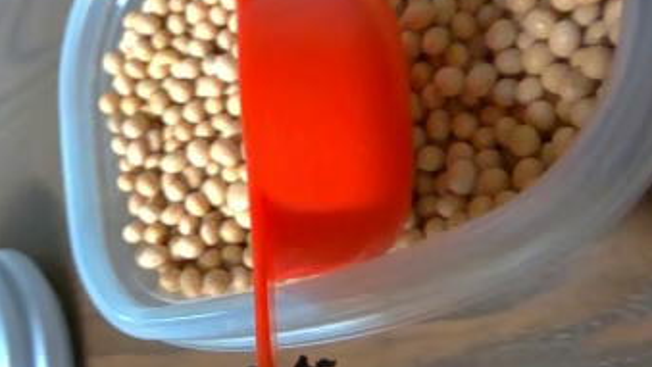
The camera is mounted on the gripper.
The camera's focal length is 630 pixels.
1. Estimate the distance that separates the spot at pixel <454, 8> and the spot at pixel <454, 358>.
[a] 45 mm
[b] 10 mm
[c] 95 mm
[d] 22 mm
c
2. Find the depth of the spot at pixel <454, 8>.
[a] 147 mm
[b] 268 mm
a
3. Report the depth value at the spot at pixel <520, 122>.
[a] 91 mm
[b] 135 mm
b
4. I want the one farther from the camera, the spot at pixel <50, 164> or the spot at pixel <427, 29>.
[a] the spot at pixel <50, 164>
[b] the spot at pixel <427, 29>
a
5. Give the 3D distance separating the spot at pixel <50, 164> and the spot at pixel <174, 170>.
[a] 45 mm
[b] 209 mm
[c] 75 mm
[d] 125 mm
b
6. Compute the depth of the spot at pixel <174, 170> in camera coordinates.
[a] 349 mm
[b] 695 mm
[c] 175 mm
c
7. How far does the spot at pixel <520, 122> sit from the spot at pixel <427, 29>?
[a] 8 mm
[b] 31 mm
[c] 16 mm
b
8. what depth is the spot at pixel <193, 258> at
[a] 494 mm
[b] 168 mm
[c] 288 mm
b
